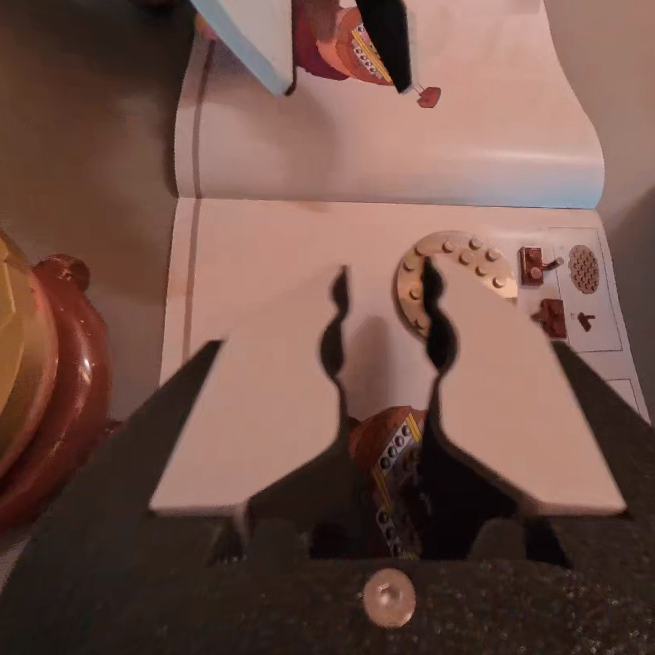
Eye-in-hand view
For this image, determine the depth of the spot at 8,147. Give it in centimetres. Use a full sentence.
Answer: The spot at 8,147 lies at roughly 17.8 cm from the camera.
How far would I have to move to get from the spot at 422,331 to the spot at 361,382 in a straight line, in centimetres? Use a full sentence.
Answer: The 3D distance between the spot at 422,331 and the spot at 361,382 comes to 2.9 cm.
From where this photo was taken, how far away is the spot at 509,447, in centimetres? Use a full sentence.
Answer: The spot at 509,447 has a depth from the camera of 6.8 cm.
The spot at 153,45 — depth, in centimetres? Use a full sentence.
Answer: The distance from the camera to the spot at 153,45 is 19.4 cm.
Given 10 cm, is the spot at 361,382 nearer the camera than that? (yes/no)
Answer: no
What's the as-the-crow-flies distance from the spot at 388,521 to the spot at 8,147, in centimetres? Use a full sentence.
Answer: The 3D distance between the spot at 388,521 and the spot at 8,147 comes to 19.2 cm.
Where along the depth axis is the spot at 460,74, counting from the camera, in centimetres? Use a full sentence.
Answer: Seen from the camera, the spot at 460,74 lies at a depth of 19.3 cm.
